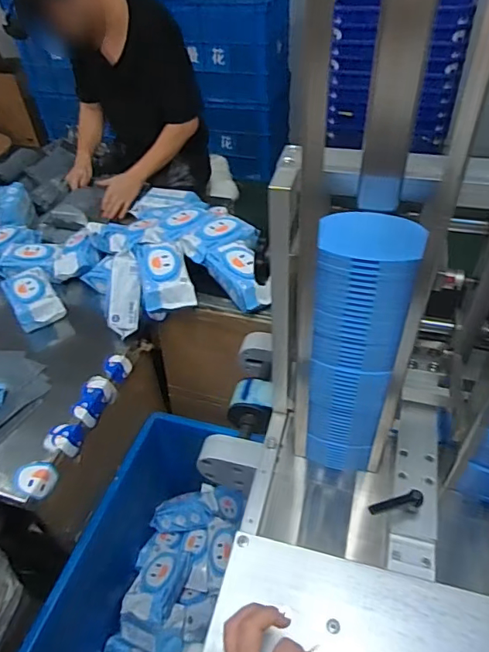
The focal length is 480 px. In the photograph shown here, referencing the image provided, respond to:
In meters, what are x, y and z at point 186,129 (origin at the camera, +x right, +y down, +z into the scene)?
(-0.178, -0.598, 1.473)

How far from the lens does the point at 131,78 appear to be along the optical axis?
1.475 metres

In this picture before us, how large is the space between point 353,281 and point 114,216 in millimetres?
1178

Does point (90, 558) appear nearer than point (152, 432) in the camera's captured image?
Yes

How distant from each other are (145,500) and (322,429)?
81.0 centimetres

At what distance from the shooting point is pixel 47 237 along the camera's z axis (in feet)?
4.622

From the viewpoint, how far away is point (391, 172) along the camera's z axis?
42.9 cm

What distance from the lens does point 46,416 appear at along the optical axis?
1.007m

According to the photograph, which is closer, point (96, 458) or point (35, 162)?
point (96, 458)

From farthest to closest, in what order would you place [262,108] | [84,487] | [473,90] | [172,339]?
[262,108], [172,339], [84,487], [473,90]

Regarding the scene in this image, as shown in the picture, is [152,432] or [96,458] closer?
[96,458]

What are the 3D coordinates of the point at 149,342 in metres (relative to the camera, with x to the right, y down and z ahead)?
(-0.226, 0.039, 1.145)

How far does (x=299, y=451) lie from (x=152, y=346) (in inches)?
23.41

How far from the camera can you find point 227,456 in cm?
70.1

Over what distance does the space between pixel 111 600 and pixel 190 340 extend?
0.647m

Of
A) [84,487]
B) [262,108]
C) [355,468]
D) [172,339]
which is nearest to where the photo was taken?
[355,468]

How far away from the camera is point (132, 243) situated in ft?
3.784

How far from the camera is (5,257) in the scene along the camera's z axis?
4.117 feet

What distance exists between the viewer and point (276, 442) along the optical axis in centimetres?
65.6

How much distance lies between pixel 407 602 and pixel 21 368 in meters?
0.868

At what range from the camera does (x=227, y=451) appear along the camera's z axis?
70.4cm

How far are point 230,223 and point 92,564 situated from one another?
83.8 cm

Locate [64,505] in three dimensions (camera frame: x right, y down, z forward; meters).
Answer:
(-0.361, 0.361, 0.962)
